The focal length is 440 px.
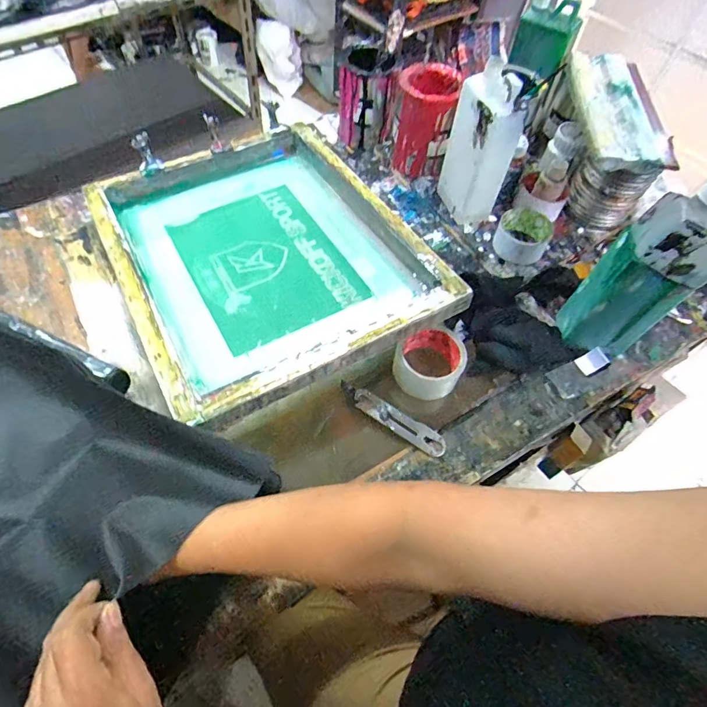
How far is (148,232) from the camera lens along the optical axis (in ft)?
2.34

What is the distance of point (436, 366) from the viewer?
1.971ft

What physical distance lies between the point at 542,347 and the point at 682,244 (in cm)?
21.8

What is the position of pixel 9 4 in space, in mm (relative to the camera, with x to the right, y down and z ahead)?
(-749, -759, 946)

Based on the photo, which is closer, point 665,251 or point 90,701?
point 90,701

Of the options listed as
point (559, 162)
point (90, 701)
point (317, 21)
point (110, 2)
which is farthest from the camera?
point (317, 21)

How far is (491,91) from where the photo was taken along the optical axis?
0.58 meters

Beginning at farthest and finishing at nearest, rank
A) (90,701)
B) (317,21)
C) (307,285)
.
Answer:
1. (317,21)
2. (307,285)
3. (90,701)

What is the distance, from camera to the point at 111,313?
0.64 meters

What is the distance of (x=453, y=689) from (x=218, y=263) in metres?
0.60

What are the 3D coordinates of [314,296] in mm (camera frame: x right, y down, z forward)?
(-57, -82, 629)

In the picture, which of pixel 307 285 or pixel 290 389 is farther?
pixel 307 285

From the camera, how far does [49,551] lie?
424 mm

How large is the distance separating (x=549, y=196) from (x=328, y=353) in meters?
0.49

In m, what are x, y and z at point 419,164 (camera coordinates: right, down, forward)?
(0.119, -0.339, 0.782)

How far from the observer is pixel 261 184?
0.78 m

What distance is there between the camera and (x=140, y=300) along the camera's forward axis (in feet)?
1.86

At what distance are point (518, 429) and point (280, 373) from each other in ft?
1.05

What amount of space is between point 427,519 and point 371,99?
29.46 inches

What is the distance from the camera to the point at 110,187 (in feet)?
2.36

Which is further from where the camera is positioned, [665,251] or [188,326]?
[188,326]

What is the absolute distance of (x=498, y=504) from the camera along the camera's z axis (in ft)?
0.99

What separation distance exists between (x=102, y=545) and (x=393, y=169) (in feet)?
2.42
